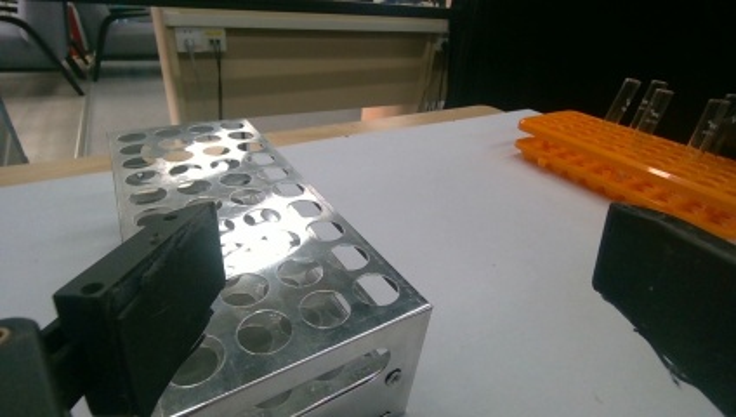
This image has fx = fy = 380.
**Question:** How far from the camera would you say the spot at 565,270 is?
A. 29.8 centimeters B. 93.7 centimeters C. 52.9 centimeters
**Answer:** A

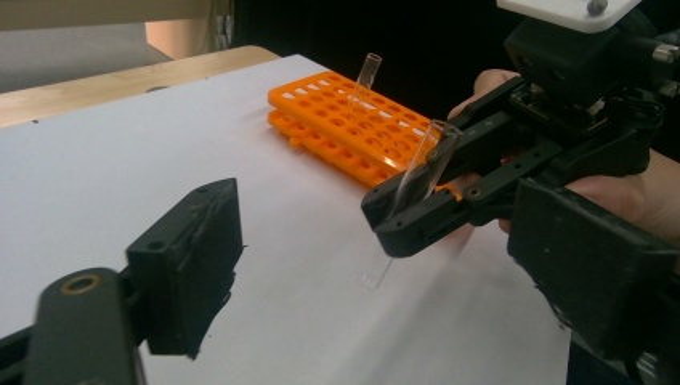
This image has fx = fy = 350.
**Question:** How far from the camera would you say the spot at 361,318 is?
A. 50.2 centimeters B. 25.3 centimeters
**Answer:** B

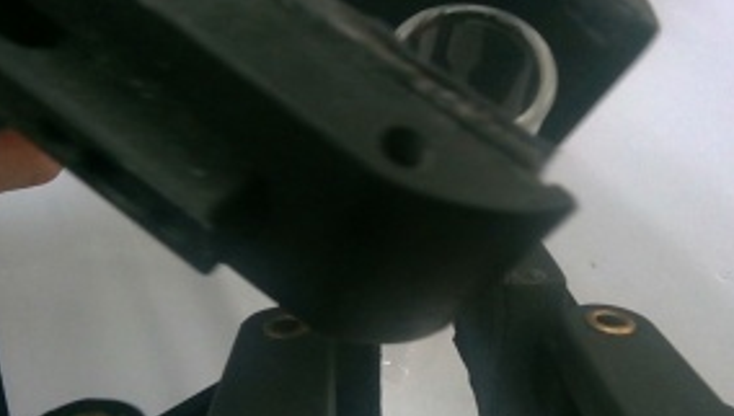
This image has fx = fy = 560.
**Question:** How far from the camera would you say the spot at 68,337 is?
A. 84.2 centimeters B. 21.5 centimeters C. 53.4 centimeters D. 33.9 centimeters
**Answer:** B

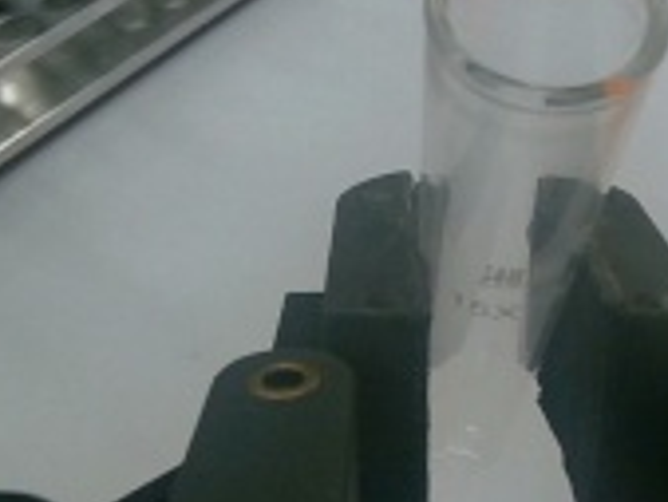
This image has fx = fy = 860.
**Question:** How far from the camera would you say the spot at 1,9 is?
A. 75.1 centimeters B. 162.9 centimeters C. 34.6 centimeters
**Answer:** C

